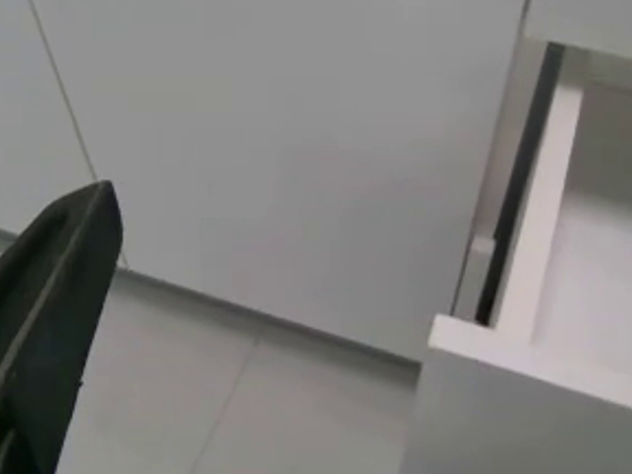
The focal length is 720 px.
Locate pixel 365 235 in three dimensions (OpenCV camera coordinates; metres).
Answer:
(0.042, -0.002, 0.624)

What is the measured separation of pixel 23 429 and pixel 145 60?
507 millimetres

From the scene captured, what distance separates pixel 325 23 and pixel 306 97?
69 millimetres

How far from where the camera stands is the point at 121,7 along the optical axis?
526mm

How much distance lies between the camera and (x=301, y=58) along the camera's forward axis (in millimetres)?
503

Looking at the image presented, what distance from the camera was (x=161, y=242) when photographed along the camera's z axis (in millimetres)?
744

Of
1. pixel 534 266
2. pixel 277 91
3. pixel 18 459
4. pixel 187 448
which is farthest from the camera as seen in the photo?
pixel 187 448

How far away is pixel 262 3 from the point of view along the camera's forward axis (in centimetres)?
48.0

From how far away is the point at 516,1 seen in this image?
1.368 feet

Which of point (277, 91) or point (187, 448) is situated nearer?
point (277, 91)

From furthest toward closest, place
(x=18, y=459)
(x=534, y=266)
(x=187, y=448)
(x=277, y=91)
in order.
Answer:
(x=187, y=448)
(x=277, y=91)
(x=534, y=266)
(x=18, y=459)

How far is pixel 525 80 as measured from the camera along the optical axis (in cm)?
45.6

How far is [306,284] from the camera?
70.8 cm

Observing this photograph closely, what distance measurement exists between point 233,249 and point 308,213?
0.11 m

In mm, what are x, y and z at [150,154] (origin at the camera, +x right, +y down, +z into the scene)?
(-151, -75, 642)

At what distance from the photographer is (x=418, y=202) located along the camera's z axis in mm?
572

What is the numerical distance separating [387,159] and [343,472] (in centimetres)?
39.7

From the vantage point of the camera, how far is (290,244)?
2.199 feet

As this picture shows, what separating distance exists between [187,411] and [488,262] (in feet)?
1.35

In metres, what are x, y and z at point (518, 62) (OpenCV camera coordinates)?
(0.128, -0.112, 0.448)

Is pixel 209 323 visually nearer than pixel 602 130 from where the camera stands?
No

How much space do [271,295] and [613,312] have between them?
359mm

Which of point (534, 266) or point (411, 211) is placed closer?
point (534, 266)
